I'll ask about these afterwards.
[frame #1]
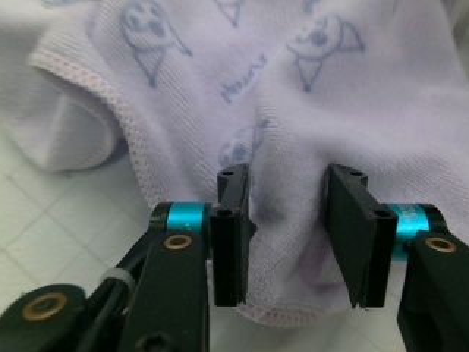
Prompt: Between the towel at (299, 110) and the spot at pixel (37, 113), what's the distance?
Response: 4.3 inches

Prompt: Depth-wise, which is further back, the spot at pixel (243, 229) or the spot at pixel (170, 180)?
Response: the spot at pixel (170, 180)

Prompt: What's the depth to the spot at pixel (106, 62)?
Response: 3.9 inches

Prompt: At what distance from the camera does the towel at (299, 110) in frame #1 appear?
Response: 4.5 inches

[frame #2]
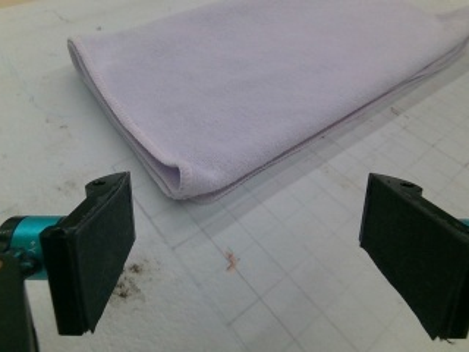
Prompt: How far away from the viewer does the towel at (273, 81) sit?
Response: 10.0 inches

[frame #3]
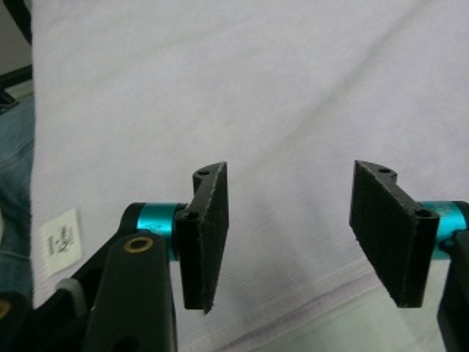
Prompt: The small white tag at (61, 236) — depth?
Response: 6.4 inches

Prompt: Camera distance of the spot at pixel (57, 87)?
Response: 9.3 inches

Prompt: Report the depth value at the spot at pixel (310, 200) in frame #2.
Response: 7.9 inches

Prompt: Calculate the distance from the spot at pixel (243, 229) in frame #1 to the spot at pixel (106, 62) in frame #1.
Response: 2.6 inches

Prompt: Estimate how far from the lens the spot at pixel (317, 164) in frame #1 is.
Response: 4.1 inches

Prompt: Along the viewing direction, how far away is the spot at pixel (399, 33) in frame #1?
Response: 5.3 inches

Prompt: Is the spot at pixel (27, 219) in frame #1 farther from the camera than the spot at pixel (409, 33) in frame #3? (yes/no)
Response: no

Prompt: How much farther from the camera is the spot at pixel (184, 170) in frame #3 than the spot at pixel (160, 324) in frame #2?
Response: 1.1 inches

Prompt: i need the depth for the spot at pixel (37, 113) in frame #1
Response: 5.4 inches

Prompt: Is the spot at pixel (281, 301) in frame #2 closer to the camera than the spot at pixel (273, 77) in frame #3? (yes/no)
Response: yes

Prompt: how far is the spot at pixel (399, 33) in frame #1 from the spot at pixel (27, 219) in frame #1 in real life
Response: 6.8 inches

